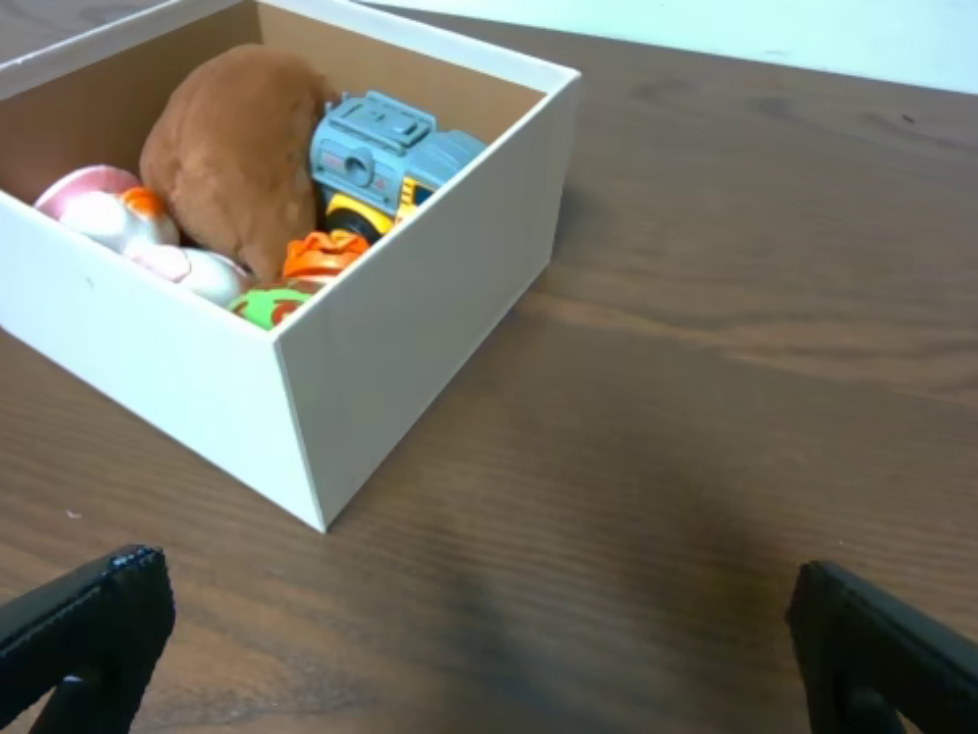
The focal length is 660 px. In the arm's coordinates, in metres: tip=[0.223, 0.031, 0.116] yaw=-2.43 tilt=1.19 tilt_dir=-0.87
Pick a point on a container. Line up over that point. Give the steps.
Container: pixel (402, 329)
Spot straight below the gripper: below the picture
Offset right in the picture ≈ -0.025 m
Offset up in the picture ≈ 0.123 m
Picture right, in the arm's axes = (cos(yaw), sin(yaw)) = (cos(-2.43), sin(-2.43)) = (-0.757, -0.653)
Picture up, in the arm's axes = (-sin(yaw), cos(yaw)) = (0.653, -0.757)
Move = offset right × picture right + offset up × picture up = -0.025 × (-0.757, -0.653) + 0.123 × (0.653, -0.757) = (0.099, -0.077) m
Goal = tip + move = (0.223, 0.031) + (0.099, -0.077) = (0.322, -0.046) m
Length of the move = √(0.099² + (-0.077)²) = 0.125 m
Already lined up (within 0.02 m)? 0.125 ≥ 0.02, so no
